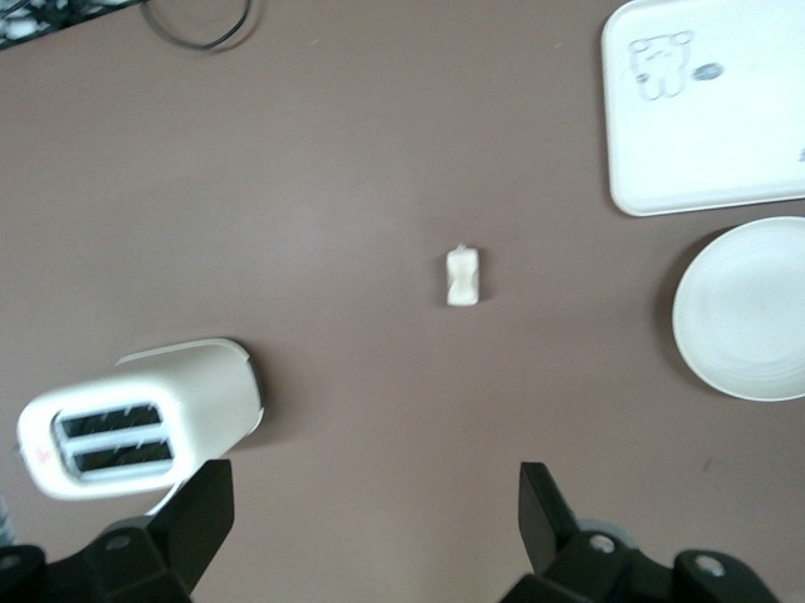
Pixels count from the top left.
**Question:** Planning a pinch grasp on the bun: how wide is it?
a. 2.4 cm
b. 3.7 cm
**Answer:** b

**Question:** please estimate depth for the plate
a. 53.8 cm
b. 110.6 cm
c. 227.3 cm
d. 467.3 cm
**Answer:** a

**Question:** Depth to the bun, please.
a. 54.7 cm
b. 29.9 cm
**Answer:** a

**Question:** In the actual world, the plate at pixel x=743, y=309 is how far from the bun at pixel x=462, y=277?
a. 17.6 cm
b. 101.8 cm
c. 56.7 cm
d. 31.5 cm
**Answer:** d

